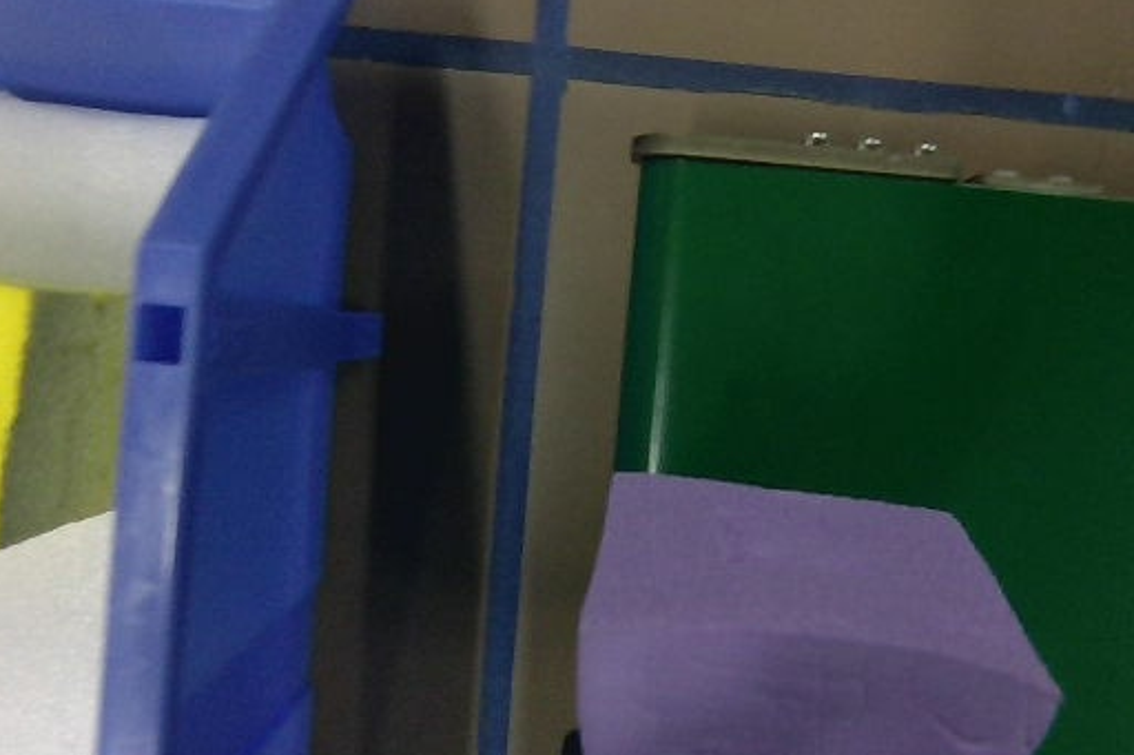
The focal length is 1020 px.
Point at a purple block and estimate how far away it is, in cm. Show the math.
Location: (811, 671)
Endpoints: (581, 710), (1055, 710)
Span in the image = 1055 - 581 = 474 px
Real span ≈ 5.7 cm
Distance from the camera = focal length * real span / span in the image = 1020 * 5.7 / 474 = 12.3 cm
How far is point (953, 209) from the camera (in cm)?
25.5
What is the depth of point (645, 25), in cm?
31.5
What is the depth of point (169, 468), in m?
0.18
